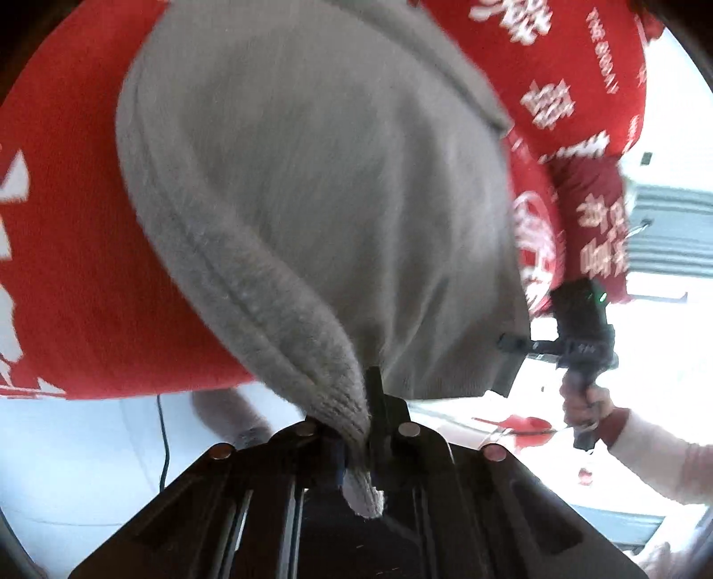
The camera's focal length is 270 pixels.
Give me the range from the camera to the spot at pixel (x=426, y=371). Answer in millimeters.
194 mm or so.

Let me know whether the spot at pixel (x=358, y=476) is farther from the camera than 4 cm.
yes

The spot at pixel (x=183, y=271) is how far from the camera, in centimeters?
That's 7.8 cm.

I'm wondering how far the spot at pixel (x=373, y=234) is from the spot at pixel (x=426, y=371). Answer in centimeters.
Close to 10.8 cm.

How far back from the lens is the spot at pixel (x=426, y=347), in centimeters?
Close to 19.1 cm.

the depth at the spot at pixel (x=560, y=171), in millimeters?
Around 702 mm.

